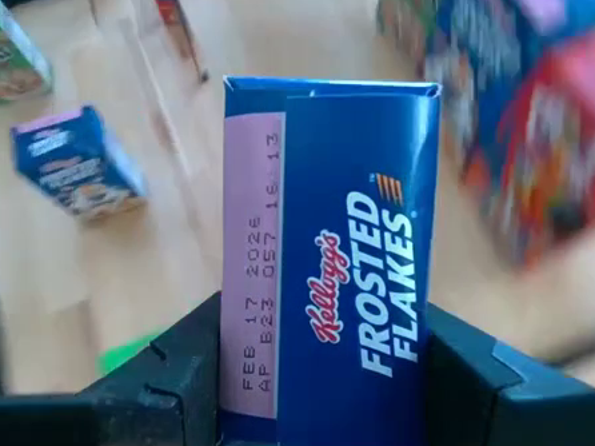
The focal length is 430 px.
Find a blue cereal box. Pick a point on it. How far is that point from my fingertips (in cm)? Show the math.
Where the fingertips would meet: at (315, 308), depth ~ 10.9 cm
Blue cereal box: at (332, 140), depth ~ 7.9 cm
Ahead = object depth - fingertip depth = 7.9 - 10.9 = -3.0 cm
Right of the fingertips ~ 0.0 cm
Down from the fingertips ~ -3.6 cm
Distance = sqrt(ahead**2 + right**2 + down**2) = sqrt((-3.0)**2 + 0.0**2 + (-3.6)**2) = 4.7 cm
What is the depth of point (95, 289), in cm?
43.7
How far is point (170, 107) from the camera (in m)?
0.504
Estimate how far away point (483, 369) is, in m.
0.066
